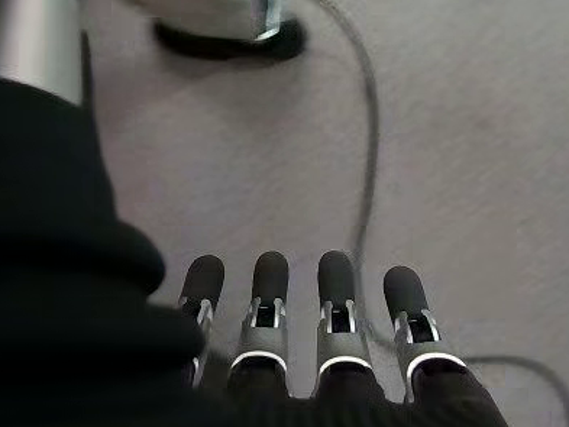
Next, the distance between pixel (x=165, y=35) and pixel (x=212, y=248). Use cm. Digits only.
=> 28.6
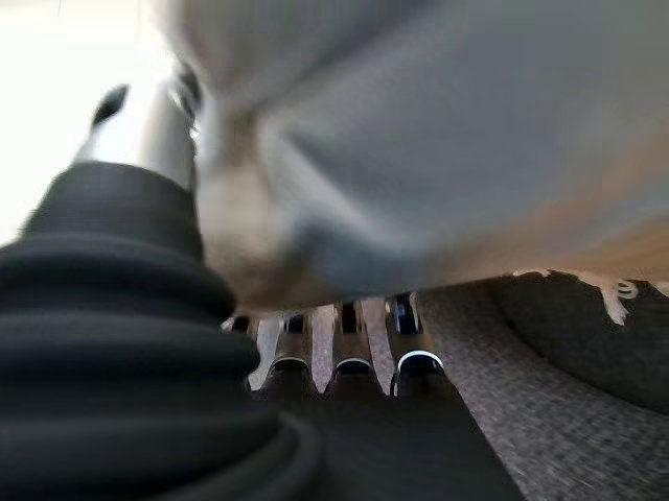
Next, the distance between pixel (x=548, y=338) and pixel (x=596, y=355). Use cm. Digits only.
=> 5.2
